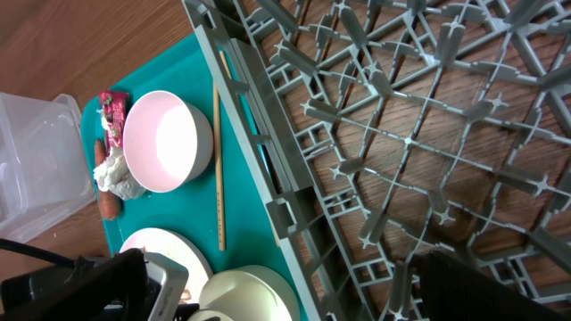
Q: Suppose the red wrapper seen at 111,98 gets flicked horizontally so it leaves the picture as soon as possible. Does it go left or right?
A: Left
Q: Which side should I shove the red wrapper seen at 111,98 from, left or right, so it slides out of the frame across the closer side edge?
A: Right
